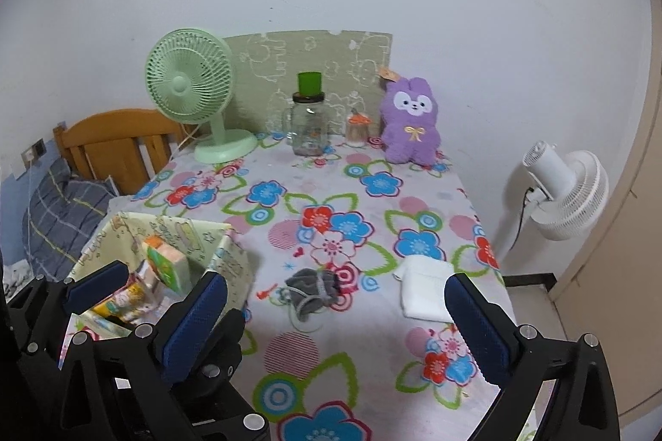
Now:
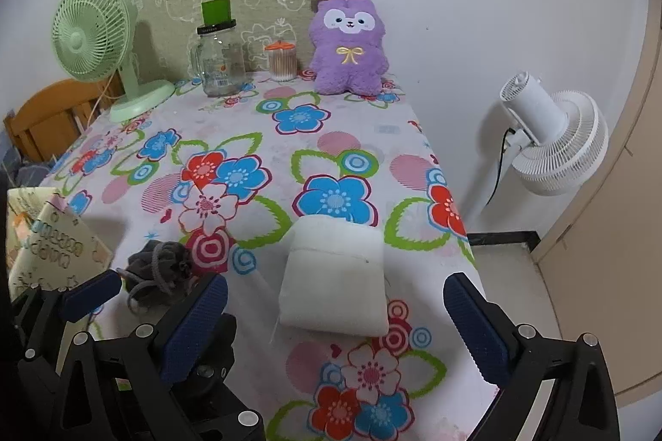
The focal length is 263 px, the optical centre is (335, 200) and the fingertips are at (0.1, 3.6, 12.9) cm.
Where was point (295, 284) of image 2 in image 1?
[413, 293]
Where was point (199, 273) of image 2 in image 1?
[342, 291]
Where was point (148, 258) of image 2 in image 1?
[309, 280]
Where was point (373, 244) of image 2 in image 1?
[449, 271]
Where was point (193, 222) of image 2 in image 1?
[324, 258]
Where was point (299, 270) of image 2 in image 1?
[415, 286]
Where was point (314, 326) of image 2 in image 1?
[425, 318]
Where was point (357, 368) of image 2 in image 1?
[444, 341]
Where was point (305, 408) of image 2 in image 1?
[419, 366]
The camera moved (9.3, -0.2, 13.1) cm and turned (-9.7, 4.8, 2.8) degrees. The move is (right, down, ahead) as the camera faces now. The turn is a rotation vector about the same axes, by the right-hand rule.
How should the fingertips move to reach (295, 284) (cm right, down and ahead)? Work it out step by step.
In image 1: (413, 293)
Lens distortion: too large to triangulate
Depth by eye ~ 16.5 cm
Right of the camera ~ -2.6 cm
Down from the camera ~ 5.5 cm
From the fingertips = (right, down, depth) - fingertips = (-2.6, 5.5, 16.5) - (0.1, 3.6, 12.9) = (-2.7, 1.9, 3.6) cm
Between the fingers? no
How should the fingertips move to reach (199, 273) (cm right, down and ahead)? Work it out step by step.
In image 1: (342, 291)
Lens distortion: too large to triangulate
Depth by eye ~ 18.9 cm
Right of the camera ~ -11.1 cm
Down from the camera ~ 6.0 cm
From the fingertips = (right, down, depth) - fingertips = (-11.1, 6.0, 18.9) - (0.1, 3.6, 12.9) = (-11.2, 2.4, 6.0) cm
Between the fingers? no
